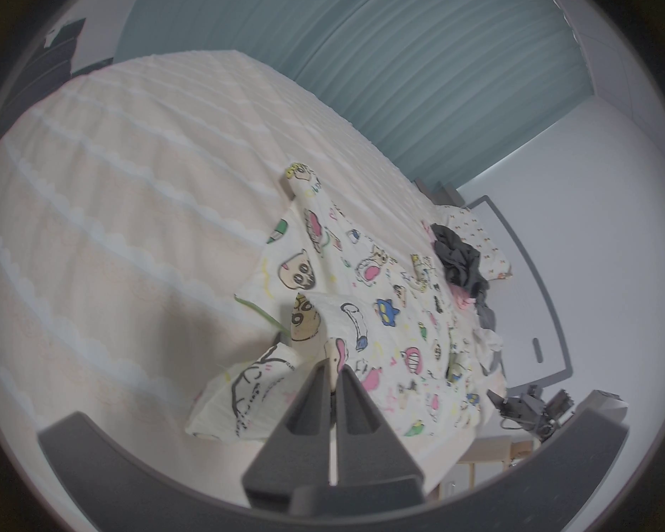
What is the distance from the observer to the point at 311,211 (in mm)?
215

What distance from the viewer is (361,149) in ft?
2.278

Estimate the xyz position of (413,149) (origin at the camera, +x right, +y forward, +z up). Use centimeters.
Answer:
(66.5, 128.4, 95.7)

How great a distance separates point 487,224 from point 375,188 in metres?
1.282

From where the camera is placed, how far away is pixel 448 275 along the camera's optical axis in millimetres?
610

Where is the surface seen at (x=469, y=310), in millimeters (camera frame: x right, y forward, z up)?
(610, 694, -198)

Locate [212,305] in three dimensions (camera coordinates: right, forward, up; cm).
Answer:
(-9.6, 12.9, -3.1)

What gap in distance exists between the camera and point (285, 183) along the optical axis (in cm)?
25.0

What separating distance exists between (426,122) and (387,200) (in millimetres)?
1146

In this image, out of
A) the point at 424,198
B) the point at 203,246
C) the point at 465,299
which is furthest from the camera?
the point at 424,198

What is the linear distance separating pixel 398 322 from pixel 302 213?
20.6cm

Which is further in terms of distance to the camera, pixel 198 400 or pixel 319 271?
pixel 319 271

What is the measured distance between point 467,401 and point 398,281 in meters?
0.290

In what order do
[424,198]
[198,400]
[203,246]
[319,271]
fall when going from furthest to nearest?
1. [424,198]
2. [319,271]
3. [203,246]
4. [198,400]

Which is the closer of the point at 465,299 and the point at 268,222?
the point at 268,222

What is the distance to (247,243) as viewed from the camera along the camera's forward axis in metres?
0.175

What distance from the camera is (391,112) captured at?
3.460 feet

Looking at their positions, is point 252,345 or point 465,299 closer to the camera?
point 252,345

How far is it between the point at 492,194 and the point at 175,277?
6.528 feet

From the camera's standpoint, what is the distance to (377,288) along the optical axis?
272 mm

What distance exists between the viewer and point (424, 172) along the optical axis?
1459mm

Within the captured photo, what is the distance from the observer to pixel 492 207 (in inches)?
46.80

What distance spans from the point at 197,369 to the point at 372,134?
159.7 centimetres
